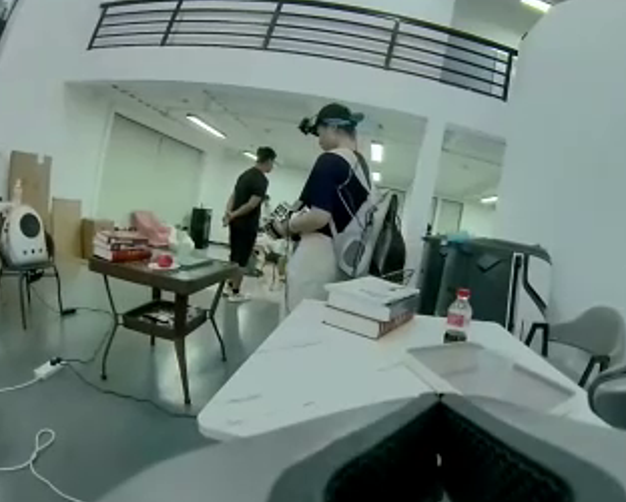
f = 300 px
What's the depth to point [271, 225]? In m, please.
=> 1.53
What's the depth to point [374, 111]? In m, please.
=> 3.37
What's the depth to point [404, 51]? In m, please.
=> 3.20
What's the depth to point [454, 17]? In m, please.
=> 3.36
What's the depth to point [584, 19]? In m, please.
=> 1.40
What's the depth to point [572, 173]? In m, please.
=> 1.52
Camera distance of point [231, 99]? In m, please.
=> 4.43
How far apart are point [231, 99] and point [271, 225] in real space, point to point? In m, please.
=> 3.72
